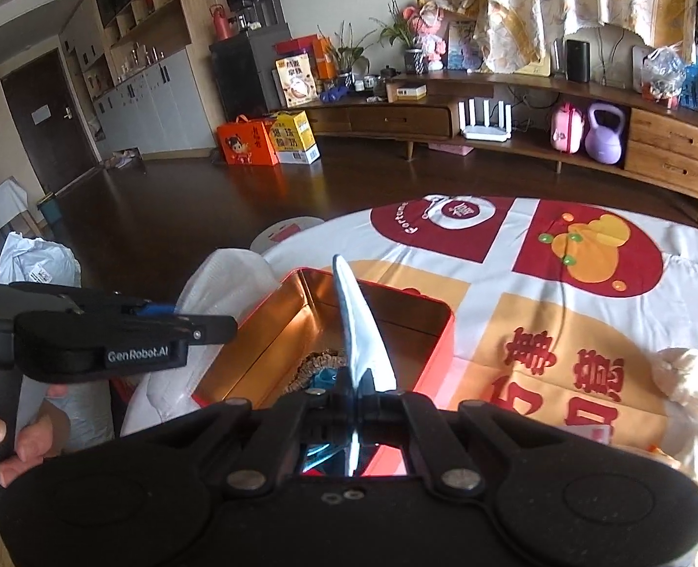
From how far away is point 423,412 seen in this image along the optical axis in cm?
8.4

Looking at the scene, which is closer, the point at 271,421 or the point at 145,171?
the point at 271,421

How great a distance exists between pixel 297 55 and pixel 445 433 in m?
2.319

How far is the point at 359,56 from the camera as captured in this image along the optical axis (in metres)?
1.914

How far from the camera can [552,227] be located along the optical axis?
466 mm

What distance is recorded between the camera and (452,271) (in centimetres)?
44.0

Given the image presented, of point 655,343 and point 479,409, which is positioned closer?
point 479,409

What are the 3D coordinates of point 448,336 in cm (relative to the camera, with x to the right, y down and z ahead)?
(8.5, 4.5, 30.0)

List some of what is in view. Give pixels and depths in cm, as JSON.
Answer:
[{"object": "mask", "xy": [358, 343], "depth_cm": 13.1}, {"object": "orange tin", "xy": [265, 343], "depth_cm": 37.9}]

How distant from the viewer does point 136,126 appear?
124.97 inches

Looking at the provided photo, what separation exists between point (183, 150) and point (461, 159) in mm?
2471

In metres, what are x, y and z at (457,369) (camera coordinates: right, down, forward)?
(0.103, 0.082, 0.331)

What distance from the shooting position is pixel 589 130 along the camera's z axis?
48.97 inches

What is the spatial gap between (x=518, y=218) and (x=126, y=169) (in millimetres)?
4248

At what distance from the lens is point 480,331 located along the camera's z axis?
1.182ft

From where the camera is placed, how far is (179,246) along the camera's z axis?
68.78 inches

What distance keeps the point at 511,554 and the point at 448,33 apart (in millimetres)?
2073

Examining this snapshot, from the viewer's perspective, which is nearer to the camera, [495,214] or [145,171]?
[495,214]
